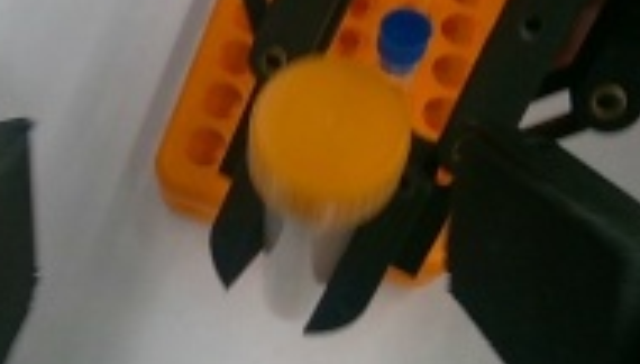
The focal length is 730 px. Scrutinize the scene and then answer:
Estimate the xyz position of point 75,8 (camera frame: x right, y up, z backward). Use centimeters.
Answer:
(-12.8, 9.1, -36.4)

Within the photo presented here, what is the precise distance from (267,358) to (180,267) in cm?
5.4

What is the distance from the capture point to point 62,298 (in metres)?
0.309

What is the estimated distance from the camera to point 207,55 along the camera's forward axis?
30.9cm

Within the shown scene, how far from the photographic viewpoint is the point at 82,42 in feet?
1.173

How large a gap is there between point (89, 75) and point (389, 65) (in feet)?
0.577

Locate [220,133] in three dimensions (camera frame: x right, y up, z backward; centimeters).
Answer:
(-4.1, 2.0, -29.8)

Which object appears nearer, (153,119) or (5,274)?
(5,274)

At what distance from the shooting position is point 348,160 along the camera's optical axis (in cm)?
9.5

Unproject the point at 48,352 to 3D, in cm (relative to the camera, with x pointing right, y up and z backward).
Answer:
(-11.4, -7.2, -30.0)

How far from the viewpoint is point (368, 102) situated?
0.325 ft

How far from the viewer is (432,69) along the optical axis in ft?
1.084

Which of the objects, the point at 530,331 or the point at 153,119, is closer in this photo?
the point at 530,331

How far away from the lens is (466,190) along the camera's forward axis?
103 mm

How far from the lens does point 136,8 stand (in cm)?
37.0

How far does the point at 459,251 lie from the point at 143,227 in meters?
0.242

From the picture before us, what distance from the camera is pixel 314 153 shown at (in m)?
0.095

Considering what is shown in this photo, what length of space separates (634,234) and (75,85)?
1.029 feet

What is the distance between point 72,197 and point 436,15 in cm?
18.4

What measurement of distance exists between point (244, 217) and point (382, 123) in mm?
60
